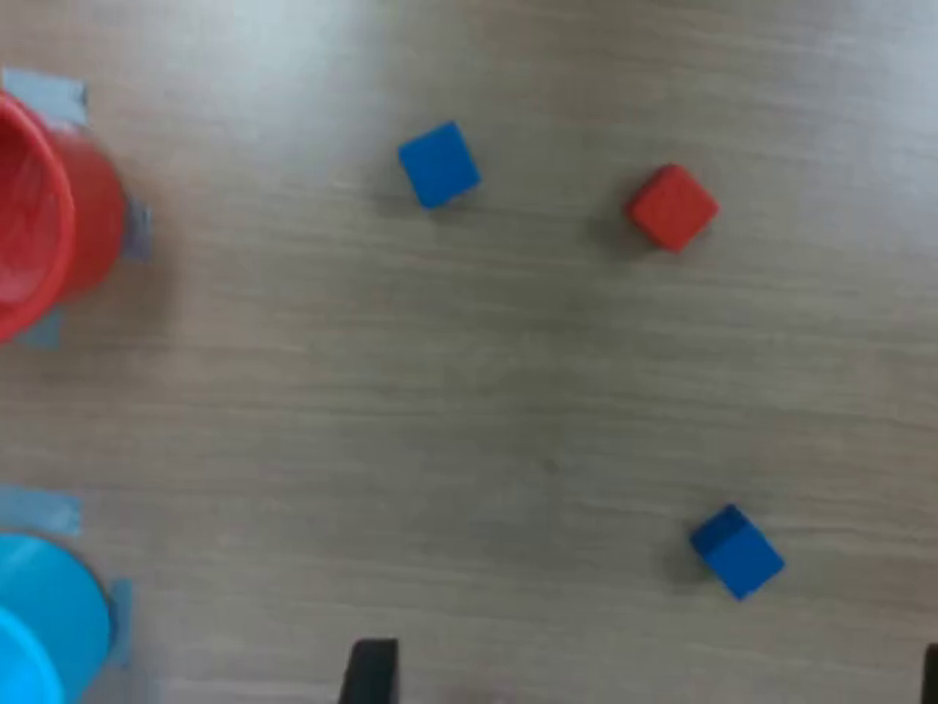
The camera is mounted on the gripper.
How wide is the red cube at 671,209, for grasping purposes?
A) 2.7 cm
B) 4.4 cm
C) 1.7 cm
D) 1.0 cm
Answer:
A)
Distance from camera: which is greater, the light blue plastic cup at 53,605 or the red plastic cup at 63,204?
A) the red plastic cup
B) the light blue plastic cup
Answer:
B)
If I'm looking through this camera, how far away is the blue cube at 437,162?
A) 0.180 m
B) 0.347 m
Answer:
B)
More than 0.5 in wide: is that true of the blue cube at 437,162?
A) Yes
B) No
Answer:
A)
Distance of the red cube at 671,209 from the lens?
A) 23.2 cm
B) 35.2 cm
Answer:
B)
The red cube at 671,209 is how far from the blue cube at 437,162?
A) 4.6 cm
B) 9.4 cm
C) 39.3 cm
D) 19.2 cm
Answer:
B)
